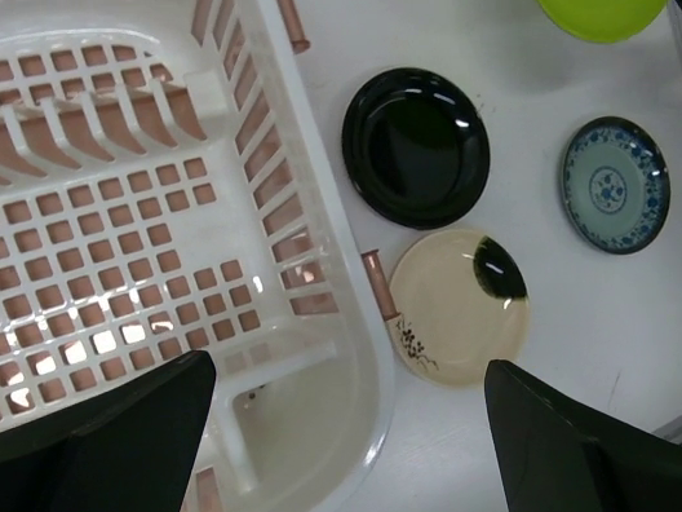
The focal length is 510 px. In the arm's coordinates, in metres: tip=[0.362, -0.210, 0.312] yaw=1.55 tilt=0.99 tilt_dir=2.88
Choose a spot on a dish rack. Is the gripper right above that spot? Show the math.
Dish rack: pixel (150, 213)
Where the gripper would land: (242, 350)
Error right in the image ~ -0.074 m
Error up in the image ~ 0.105 m
Image right, in the arm's axes = (cos(yaw), sin(yaw)) = (cos(1.55), sin(1.55)) = (0.021, 1.000)
Image up, in the arm's axes = (-sin(yaw), cos(yaw)) = (-1.000, 0.021)
Move = error right * image right + error up * image up = -0.074 * (0.021, 1.000) + 0.105 * (-1.000, 0.021) = (-0.107, -0.072) m
Target = tip + move = (0.362, -0.210) + (-0.107, -0.072) = (0.255, -0.282) m
Length of the move = sqrt((-0.107)**2 + (-0.072)**2) = 0.129 m
Lined up (within 0.02 m)? 0.129 >= 0.02, so no
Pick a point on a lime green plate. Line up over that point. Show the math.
Lime green plate: pixel (603, 18)
Where the gripper would land: (242, 350)
Error right in the image ~ 0.251 m
Error up in the image ~ 0.259 m
Image right, in the arm's axes = (cos(yaw), sin(yaw)) = (cos(1.55), sin(1.55)) = (0.021, 1.000)
Image up, in the arm's axes = (-sin(yaw), cos(yaw)) = (-1.000, 0.021)
Move = error right * image right + error up * image up = 0.251 * (0.021, 1.000) + 0.259 * (-1.000, 0.021) = (-0.254, 0.256) m
Target = tip + move = (0.362, -0.210) + (-0.254, 0.256) = (0.108, 0.046) m
Length of the move = sqrt((-0.254)**2 + 0.256**2) = 0.361 m
Already lined up (within 0.02 m)? 0.361 >= 0.02, so no
